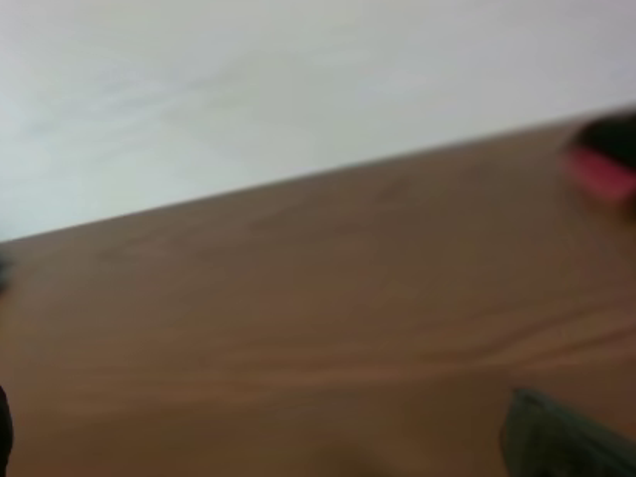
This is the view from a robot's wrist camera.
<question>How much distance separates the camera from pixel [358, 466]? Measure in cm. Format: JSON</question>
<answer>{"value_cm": 27.2}</answer>
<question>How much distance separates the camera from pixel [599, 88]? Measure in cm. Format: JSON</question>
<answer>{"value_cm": 54.6}</answer>
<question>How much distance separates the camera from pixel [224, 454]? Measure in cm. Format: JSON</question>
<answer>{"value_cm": 29.4}</answer>
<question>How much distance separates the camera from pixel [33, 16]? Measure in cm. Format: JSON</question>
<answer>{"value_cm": 51.7}</answer>
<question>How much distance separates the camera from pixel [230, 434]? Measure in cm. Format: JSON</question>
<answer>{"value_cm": 30.6}</answer>
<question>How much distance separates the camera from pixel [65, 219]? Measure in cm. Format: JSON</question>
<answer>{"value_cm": 65.7}</answer>
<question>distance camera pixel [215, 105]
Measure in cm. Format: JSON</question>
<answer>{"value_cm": 56.3}</answer>
